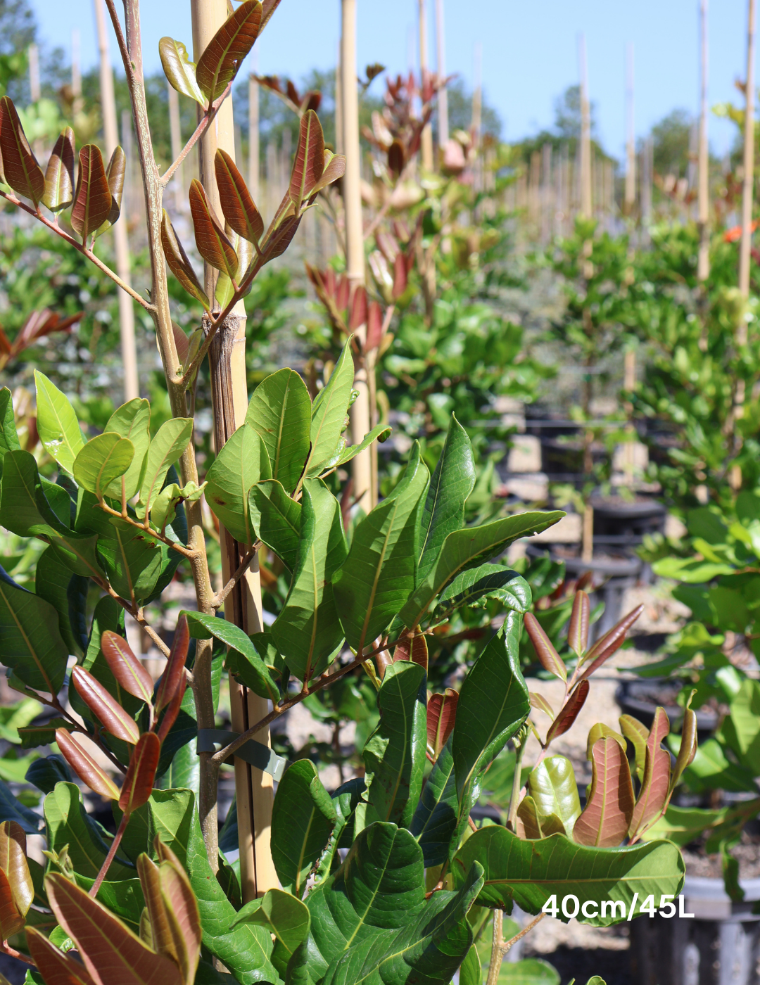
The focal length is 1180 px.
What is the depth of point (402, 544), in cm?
66.3
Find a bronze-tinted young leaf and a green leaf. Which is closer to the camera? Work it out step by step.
Bronze-tinted young leaf: pixel (606, 798), depth ≈ 72.7 cm
Green leaf: pixel (568, 873), depth ≈ 64.3 cm
Depths: 64.3 < 72.7
Closer to the camera: green leaf
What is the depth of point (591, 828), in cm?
73.2
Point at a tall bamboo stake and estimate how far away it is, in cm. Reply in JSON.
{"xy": [585, 133], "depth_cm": 417.6}
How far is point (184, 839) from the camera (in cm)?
67.5
